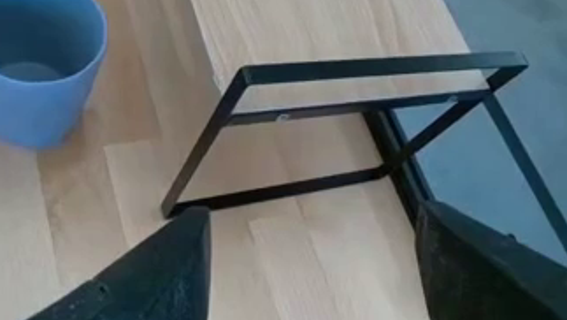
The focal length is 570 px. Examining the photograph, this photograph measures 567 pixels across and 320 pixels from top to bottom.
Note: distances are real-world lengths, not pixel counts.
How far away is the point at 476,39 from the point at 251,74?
2.124 m

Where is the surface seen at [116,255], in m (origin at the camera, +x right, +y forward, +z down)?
(-0.114, 0.389, 0.065)

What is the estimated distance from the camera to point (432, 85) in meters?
0.364

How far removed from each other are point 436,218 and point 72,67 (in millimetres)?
353

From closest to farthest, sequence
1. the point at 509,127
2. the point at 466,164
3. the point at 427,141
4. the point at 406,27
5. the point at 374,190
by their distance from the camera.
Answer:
the point at 406,27 → the point at 427,141 → the point at 374,190 → the point at 466,164 → the point at 509,127

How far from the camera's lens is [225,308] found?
404mm

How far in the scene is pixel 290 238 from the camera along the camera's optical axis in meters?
0.449

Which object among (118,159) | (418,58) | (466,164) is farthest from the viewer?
(466,164)

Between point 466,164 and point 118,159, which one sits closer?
point 118,159

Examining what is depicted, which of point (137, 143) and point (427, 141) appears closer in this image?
point (137, 143)

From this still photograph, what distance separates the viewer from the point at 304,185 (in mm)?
476

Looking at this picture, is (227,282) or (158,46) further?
(158,46)

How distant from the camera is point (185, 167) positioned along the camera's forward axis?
0.361 m

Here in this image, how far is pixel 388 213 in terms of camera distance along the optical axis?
49.9cm

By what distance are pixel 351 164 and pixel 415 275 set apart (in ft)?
0.349

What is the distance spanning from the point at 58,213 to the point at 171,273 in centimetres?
33.8

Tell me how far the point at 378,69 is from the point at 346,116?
0.705ft

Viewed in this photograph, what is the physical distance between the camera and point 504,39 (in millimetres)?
2289

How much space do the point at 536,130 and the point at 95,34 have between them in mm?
2024

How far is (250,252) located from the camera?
431 mm

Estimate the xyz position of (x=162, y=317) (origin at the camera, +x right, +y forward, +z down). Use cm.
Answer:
(-1.5, 7.1, 2.0)

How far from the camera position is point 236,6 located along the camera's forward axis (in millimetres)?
334

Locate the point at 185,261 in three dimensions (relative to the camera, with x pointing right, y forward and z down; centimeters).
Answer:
(-1.4, 8.2, 1.4)
